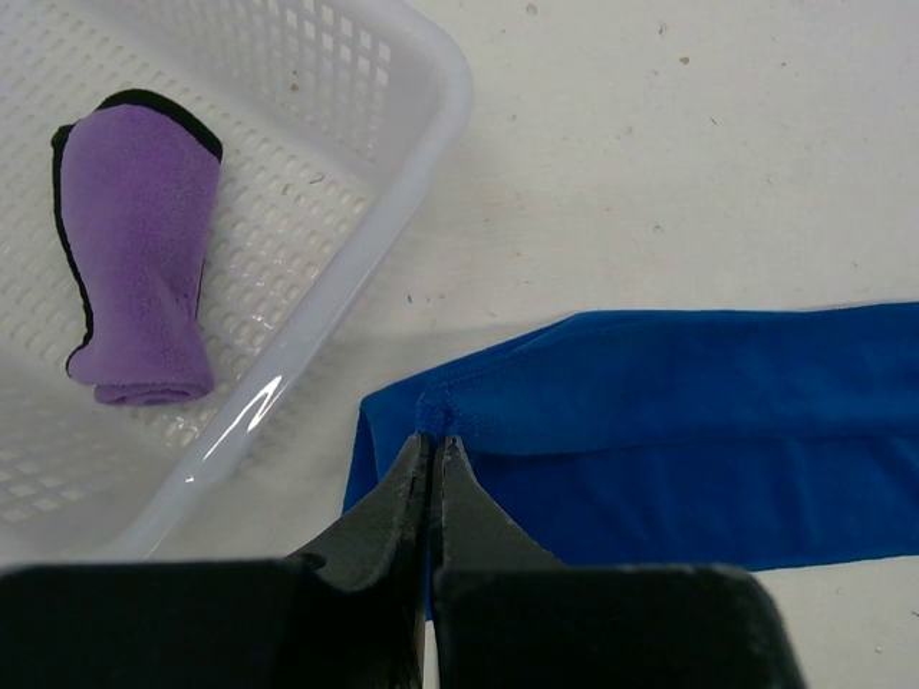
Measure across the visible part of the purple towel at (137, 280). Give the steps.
True span: about 14.9 cm
Endpoints: (137, 91), (137, 405)
Span in the image = 405 - 91 = 314 px
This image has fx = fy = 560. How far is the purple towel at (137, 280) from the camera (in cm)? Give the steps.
Depth = focal length * true span / span in the image = 560 * 14.9 / 314 = 26.6 cm
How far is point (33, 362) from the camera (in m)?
0.287
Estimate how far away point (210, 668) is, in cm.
3.0
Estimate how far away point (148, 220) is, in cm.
25.1
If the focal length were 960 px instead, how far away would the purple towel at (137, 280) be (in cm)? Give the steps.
Depth = focal length * true span / span in the image = 960 * 14.9 / 314 = 45.6 cm
